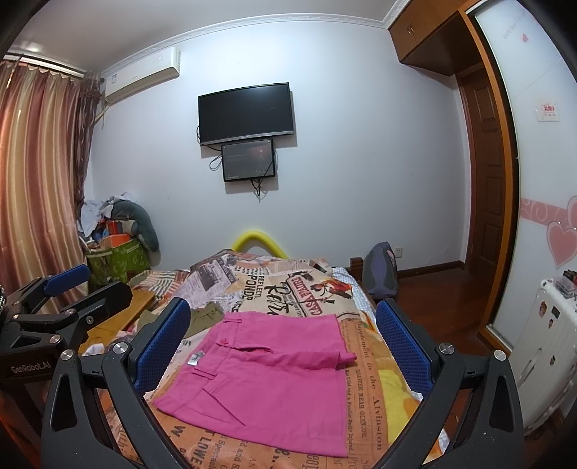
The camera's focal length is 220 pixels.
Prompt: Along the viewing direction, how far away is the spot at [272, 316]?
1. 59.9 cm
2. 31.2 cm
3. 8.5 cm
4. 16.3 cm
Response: 1

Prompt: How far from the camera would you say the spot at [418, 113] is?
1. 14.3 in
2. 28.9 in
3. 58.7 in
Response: 3

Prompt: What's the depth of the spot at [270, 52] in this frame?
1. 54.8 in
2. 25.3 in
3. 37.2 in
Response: 1

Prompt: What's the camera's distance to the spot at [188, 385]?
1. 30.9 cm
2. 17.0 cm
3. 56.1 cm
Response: 1

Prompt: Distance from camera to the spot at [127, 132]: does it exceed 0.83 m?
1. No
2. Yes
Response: 2

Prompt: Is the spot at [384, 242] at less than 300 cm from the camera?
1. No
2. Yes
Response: 2

